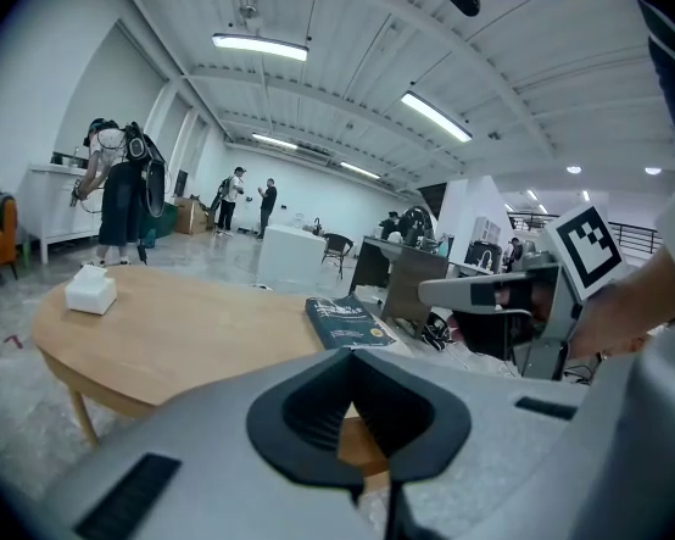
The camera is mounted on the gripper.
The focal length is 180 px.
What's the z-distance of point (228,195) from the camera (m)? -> ~3.76m
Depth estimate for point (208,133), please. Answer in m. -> ~3.16m
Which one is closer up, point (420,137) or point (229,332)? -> point (229,332)
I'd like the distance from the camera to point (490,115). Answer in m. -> ~1.49m
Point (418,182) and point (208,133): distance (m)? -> ~5.43m
